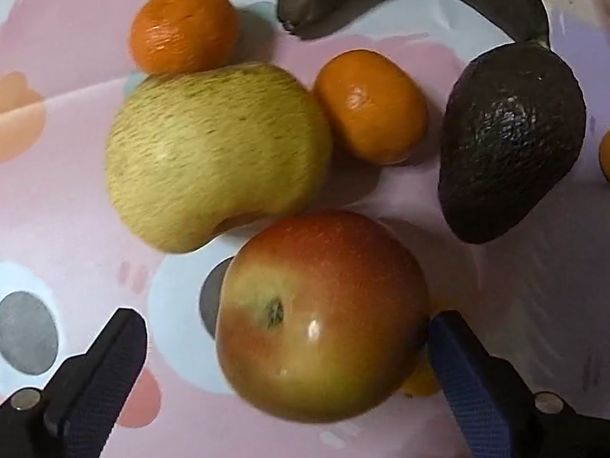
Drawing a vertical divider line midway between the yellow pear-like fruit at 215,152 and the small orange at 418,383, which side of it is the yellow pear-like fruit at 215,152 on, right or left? left
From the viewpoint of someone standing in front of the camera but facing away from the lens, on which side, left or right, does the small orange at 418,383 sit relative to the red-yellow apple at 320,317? right
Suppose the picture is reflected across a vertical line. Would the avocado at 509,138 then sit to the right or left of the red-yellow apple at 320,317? left
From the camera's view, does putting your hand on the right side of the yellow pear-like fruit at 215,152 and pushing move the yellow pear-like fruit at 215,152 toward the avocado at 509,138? no
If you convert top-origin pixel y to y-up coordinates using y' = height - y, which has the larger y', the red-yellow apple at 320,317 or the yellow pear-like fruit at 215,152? the yellow pear-like fruit
